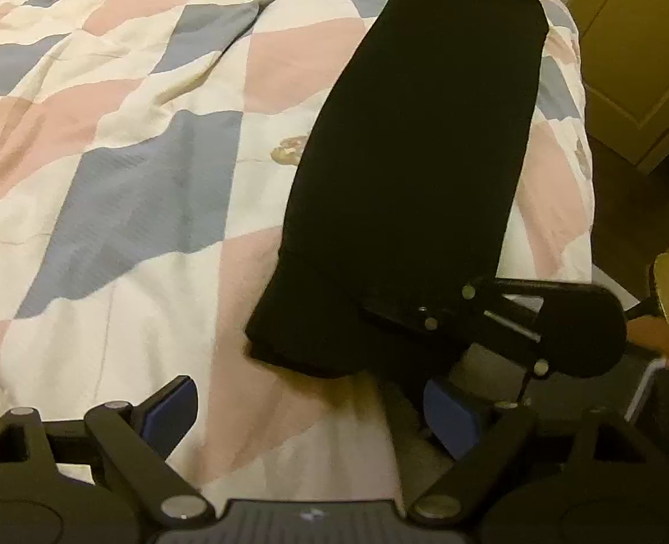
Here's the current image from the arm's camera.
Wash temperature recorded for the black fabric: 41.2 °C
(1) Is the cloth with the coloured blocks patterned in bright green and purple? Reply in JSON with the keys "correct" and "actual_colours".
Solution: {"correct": false, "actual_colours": ["pink", "blue-grey", "cream"]}
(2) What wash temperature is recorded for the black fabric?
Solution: 41.2 °C
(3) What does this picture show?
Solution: A gripper camera looks down at a piece of black fabric lying on bedding patterned in pink, blue-grey and cream, with another black gripper-like device at the fabric's end.
(4) How distant is the patchwork quilt at (117, 98) from the long black garment at (413, 138) (inches)?
Solution: 9.4
